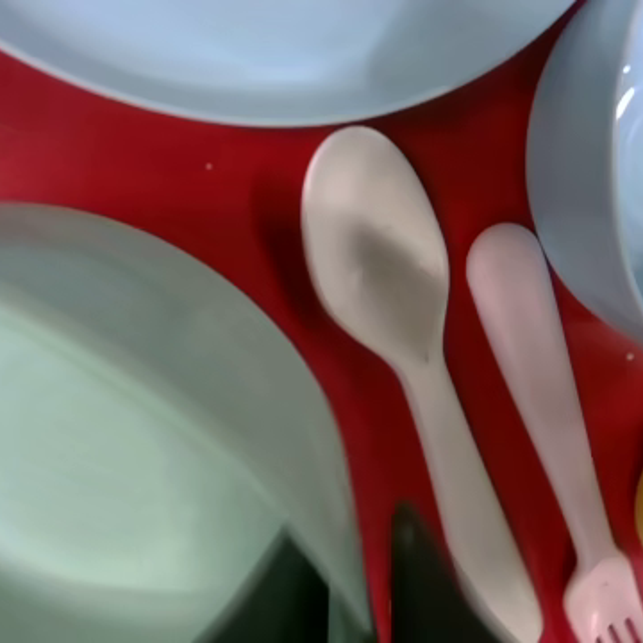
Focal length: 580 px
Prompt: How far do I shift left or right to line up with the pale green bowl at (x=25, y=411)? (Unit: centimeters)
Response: Left by 7.2 centimeters

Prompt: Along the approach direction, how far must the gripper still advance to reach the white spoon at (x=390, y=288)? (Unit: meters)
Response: 0.060 meters

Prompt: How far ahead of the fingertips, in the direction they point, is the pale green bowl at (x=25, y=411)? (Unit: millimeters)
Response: 33 millimeters

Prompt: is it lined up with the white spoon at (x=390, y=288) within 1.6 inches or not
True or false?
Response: True

